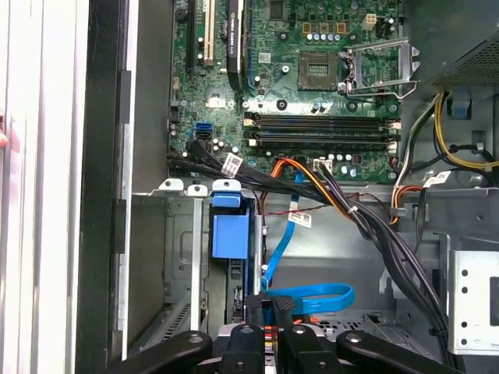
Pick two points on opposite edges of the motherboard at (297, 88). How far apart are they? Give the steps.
Real size ≈ 22.7 cm
Endpoints: (172, 85), (385, 91)
Size in pixels = √((385 - 172)² + (91 - 85)²) = 213 px
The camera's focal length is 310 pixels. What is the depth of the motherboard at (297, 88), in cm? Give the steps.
Depth = focal length · real size / size in pixels = 310 · 22.7 / 213 = 33.0 cm
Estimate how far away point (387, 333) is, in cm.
30.3
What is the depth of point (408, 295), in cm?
22.0
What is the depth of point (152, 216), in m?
0.296
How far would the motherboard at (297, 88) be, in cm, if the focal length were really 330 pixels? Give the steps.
Depth = focal length · real size / size in pixels = 330 · 22.7 / 213 = 35.2 cm
